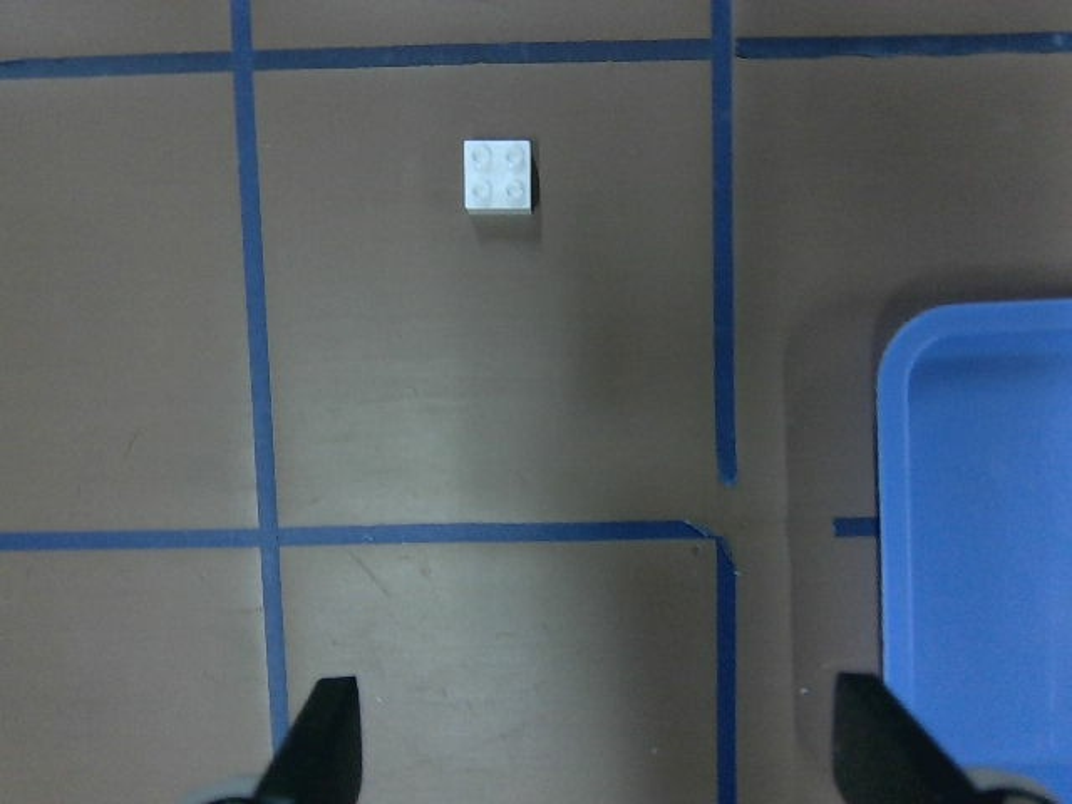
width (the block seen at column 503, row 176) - 33 millimetres.
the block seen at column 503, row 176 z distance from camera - 377 millimetres.
